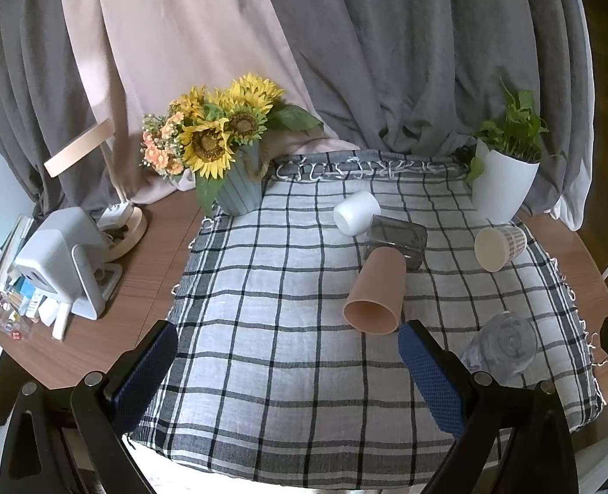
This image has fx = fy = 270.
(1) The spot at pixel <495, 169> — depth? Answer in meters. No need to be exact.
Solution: 0.39 meters or so.
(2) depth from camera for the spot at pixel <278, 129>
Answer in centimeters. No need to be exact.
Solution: Depth: 53 centimeters.
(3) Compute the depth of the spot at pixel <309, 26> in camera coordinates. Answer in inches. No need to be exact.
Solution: Close to 15 inches.
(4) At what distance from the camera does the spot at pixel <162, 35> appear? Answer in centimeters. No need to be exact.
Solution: Its depth is about 36 centimeters.
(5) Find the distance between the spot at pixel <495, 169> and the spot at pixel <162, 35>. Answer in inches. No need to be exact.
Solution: About 28 inches apart.
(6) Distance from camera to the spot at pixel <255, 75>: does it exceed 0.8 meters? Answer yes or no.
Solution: No.
